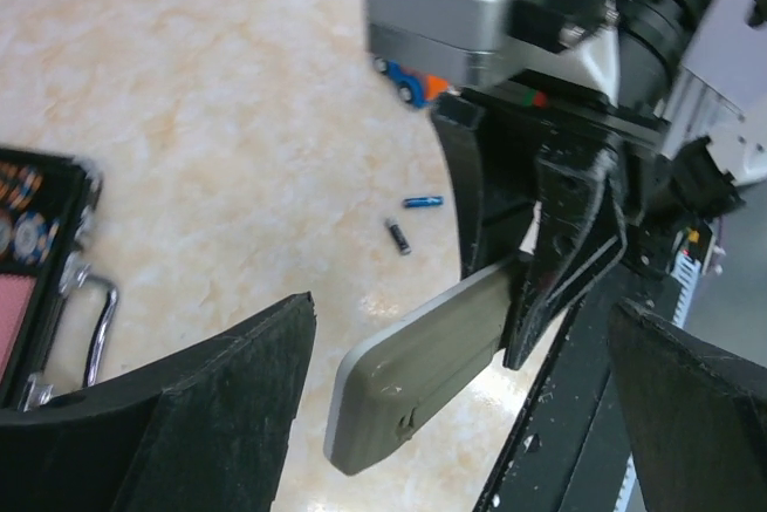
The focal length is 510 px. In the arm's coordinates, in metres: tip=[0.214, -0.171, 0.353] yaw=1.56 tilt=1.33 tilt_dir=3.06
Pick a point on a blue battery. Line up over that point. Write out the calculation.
Blue battery: pixel (427, 200)
Spot straight below the gripper: (430, 336)
Offset right in the image ≈ 0.069 m
Offset up in the image ≈ 0.241 m
Image right, in the arm's axes = (cos(yaw), sin(yaw)) = (cos(1.56), sin(1.56)) = (0.011, 1.000)
Image up, in the arm's axes = (-sin(yaw), cos(yaw)) = (-1.000, 0.011)
Move = offset right · image right + offset up · image up = 0.069 · (0.011, 1.000) + 0.241 · (-1.000, 0.011) = (-0.240, 0.072) m
Goal = tip + move = (0.214, -0.171) + (-0.240, 0.072) = (-0.026, -0.099) m
Length of the move = √((-0.240)² + 0.072²) = 0.251 m
Lined up before the move (within 0.02 m)? 0.251 ≥ 0.02, so no
